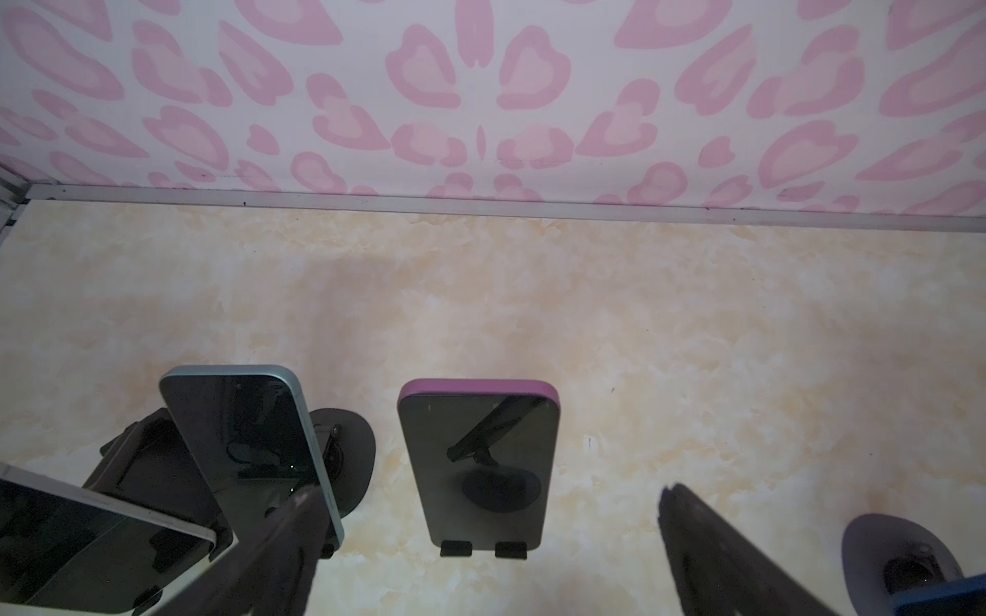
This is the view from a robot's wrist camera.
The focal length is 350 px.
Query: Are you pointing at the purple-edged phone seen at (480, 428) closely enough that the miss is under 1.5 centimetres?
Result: no
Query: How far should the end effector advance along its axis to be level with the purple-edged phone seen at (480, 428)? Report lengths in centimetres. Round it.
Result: 5
